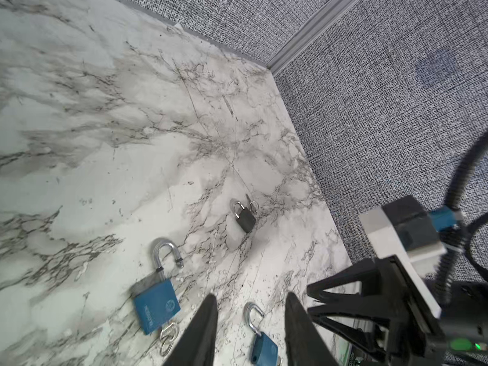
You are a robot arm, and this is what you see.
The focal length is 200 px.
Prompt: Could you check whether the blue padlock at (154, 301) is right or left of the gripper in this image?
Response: Left.

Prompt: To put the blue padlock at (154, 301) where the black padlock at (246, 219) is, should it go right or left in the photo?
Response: Right.

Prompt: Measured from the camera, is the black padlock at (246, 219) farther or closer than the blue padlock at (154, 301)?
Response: Farther.

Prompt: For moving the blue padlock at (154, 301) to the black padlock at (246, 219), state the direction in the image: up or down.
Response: Up.

